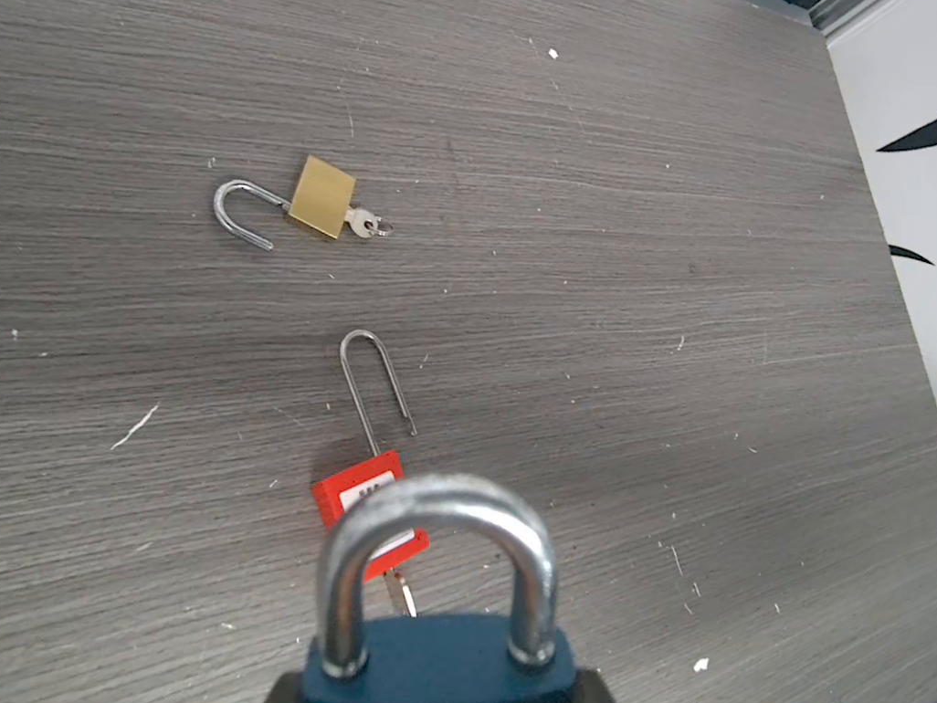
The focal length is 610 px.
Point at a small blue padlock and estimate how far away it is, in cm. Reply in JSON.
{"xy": [437, 697], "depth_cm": 8.1}
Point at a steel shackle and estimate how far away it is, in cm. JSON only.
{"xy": [437, 498], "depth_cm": 7.4}
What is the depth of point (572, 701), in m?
0.09
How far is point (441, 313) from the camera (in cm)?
34.2
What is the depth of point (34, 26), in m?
0.28
